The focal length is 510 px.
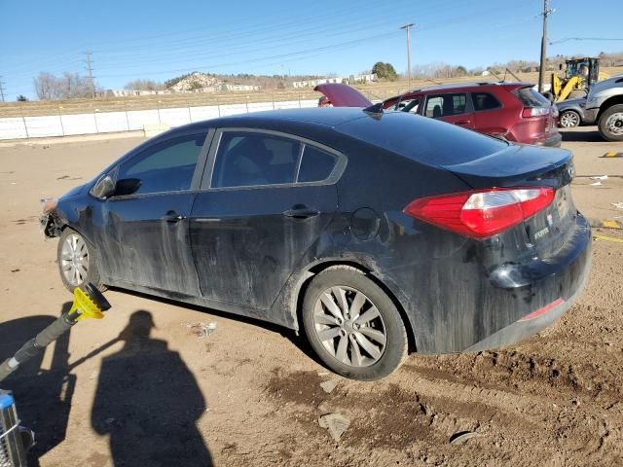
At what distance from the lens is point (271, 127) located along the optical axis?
3486 mm

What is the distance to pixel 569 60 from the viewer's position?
27156mm

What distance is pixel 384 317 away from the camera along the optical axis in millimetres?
2949

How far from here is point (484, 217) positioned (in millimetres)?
2629

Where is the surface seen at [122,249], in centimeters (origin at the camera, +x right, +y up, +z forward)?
(-158, -13, 429)

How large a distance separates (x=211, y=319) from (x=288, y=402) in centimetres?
146

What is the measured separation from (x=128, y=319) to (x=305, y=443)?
92.0 inches

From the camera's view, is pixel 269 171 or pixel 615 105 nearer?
pixel 269 171

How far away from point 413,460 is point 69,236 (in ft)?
12.8

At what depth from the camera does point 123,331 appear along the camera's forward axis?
4.21m

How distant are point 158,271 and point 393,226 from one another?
2.08 meters

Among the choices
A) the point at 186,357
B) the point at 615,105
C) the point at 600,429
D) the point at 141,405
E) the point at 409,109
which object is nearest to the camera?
the point at 600,429

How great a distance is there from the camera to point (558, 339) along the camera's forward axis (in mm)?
3512

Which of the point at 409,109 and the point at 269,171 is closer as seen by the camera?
the point at 269,171

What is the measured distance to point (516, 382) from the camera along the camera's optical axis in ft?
10.1

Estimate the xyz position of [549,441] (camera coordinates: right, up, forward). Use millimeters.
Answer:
(1180, -1031, 2553)

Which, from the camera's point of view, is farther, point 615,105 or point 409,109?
point 615,105

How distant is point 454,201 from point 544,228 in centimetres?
59

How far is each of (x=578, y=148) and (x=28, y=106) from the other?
58.0 m

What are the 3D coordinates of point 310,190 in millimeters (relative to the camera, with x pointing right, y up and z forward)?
(-9, 264, 3141)

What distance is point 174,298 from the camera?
13.2ft

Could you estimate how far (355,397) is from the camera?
3070mm

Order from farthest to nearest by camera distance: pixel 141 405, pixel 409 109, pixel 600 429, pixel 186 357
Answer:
pixel 409 109
pixel 186 357
pixel 141 405
pixel 600 429
